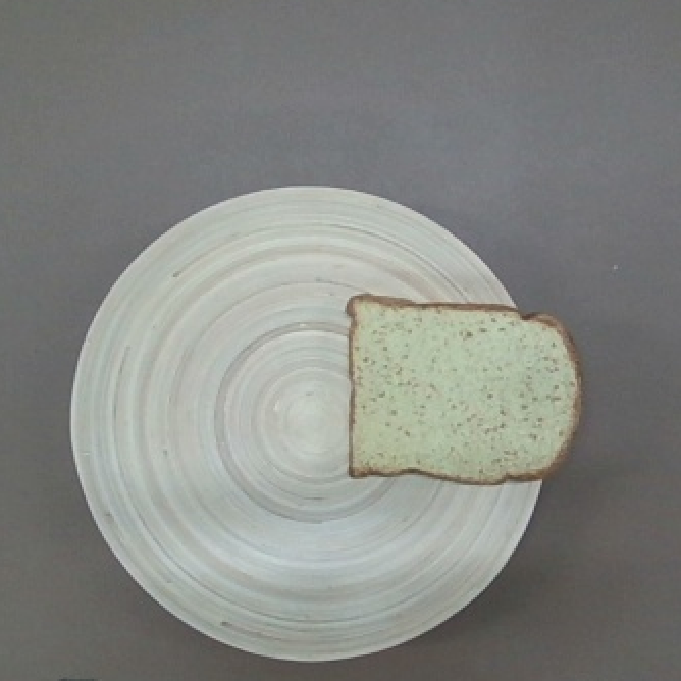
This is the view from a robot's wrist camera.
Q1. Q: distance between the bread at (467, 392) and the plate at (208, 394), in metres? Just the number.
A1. 0.169

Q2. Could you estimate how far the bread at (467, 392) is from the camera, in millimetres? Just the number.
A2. 477

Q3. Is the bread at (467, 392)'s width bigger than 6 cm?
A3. Yes.

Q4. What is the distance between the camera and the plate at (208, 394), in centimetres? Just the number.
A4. 51.5

